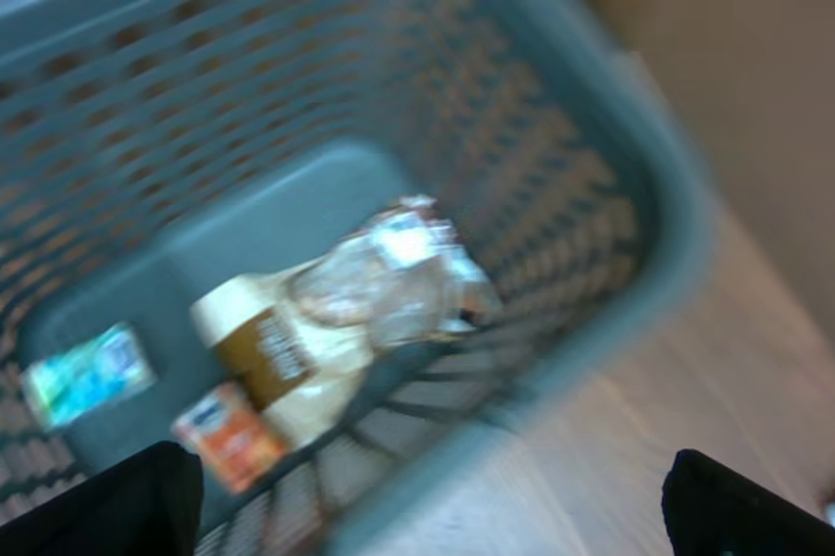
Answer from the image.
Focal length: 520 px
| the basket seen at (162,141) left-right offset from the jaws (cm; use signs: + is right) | -18.5 |
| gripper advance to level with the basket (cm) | 29.8 |
